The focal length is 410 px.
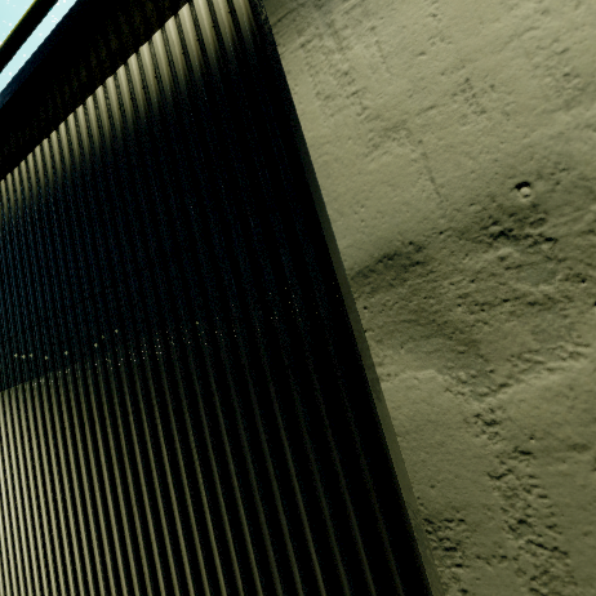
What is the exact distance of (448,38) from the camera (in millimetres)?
825

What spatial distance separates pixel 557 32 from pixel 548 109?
0.14m

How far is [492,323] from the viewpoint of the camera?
821 mm

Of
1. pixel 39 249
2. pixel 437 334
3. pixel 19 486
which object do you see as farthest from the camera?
pixel 19 486

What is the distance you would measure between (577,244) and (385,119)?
46 centimetres

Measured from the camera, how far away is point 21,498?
2.27 metres

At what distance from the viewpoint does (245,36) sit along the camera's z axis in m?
1.36

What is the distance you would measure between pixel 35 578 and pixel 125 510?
0.91m

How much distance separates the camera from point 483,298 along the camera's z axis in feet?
2.71

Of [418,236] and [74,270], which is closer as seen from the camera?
[418,236]

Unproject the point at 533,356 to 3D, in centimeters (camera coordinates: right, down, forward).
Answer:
(44, 10, 79)

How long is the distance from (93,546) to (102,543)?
8 cm

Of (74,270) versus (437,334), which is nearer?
(437,334)

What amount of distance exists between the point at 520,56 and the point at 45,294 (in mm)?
2222

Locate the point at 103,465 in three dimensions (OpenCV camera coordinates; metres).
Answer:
(-0.85, 0.72, 1.87)

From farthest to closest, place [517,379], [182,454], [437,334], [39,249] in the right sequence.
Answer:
[39,249], [182,454], [437,334], [517,379]

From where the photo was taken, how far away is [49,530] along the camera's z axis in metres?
2.13

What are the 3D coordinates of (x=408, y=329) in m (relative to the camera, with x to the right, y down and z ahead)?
(0.24, 0.06, 0.91)

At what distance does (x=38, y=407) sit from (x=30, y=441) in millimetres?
204

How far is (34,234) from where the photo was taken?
84.5 inches

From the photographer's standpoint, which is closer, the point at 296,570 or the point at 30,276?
the point at 296,570

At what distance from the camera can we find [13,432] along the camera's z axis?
2305mm

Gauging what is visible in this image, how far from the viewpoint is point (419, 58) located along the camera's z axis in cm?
86
